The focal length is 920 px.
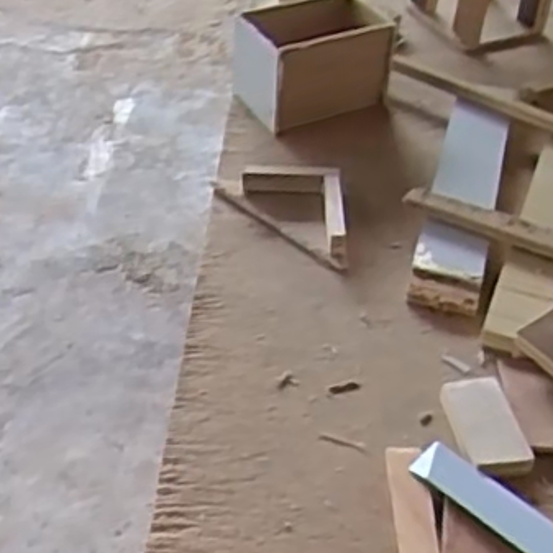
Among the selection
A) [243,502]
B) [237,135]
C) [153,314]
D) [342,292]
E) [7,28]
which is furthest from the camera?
[7,28]

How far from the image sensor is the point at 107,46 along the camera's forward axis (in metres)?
2.526

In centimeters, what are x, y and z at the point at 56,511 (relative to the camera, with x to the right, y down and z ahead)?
(-33.4, 35.6, 137.1)

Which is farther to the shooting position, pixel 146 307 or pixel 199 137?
pixel 199 137

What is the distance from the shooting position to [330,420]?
0.526m

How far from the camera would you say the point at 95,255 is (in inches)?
71.46

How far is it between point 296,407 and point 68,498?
95.5 centimetres

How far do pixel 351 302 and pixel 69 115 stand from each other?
1.737 m

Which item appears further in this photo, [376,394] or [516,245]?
[516,245]

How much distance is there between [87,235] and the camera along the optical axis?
186.1cm

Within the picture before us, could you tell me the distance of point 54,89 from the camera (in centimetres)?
230.6

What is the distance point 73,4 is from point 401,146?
7.170 feet

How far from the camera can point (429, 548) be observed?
1.509ft

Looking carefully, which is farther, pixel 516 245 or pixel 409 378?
pixel 516 245

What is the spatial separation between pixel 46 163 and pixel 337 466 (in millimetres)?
1704

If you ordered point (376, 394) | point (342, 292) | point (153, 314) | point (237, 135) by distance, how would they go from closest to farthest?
point (376, 394) → point (342, 292) → point (237, 135) → point (153, 314)

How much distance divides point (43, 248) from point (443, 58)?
1139 millimetres

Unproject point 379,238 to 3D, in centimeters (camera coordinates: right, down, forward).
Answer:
(7.2, -2.6, 64.8)

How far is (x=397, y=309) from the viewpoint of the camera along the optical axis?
0.595m

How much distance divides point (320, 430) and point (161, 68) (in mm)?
1990

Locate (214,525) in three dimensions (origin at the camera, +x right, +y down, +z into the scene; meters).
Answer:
(-0.032, 0.130, 0.472)

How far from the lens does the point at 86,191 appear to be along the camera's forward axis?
2.012 metres

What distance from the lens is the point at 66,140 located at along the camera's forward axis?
2.154m
